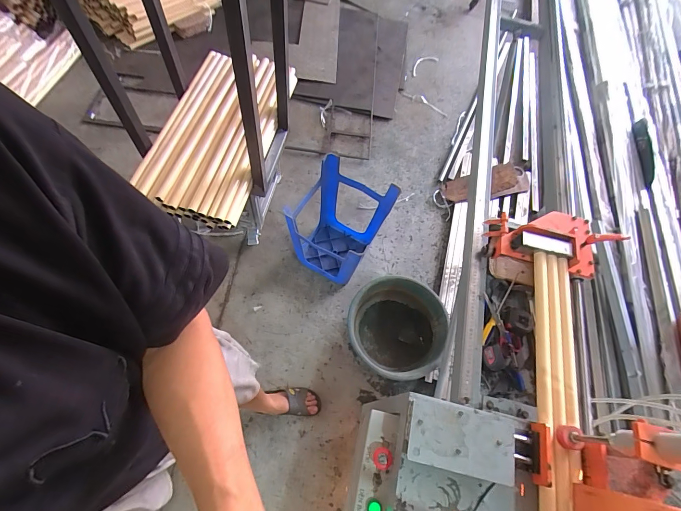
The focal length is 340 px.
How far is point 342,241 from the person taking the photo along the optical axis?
165.1cm

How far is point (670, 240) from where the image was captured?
71.81 inches

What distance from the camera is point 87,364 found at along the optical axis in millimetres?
239

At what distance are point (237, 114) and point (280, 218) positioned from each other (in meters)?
0.521

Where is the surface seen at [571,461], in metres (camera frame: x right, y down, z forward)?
(0.446, 0.397, 0.658)

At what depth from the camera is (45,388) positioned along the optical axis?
21.0 centimetres

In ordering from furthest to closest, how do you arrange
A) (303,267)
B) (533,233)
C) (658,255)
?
1. (658,255)
2. (303,267)
3. (533,233)

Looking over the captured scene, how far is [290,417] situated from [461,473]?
33.11 inches

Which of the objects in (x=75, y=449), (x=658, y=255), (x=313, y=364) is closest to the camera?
(x=75, y=449)

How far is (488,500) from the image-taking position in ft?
2.091

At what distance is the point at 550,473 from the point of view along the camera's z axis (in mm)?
624

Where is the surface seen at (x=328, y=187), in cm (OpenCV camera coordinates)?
(-4.9, -28.4, 143.2)

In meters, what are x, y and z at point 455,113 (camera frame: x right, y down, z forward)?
(0.795, -0.985, 2.365)

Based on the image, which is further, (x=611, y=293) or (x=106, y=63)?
(x=611, y=293)

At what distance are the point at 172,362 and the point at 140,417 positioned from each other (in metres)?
0.092

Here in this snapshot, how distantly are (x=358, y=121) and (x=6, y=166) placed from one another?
6.833 ft

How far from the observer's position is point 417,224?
5.870 feet

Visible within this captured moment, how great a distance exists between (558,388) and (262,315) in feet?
3.598

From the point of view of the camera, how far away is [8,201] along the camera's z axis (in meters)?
0.167

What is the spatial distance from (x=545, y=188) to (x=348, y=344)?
151.5 cm

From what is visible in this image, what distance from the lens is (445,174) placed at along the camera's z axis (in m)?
1.971

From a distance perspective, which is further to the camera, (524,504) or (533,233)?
(533,233)

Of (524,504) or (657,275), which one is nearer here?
(524,504)
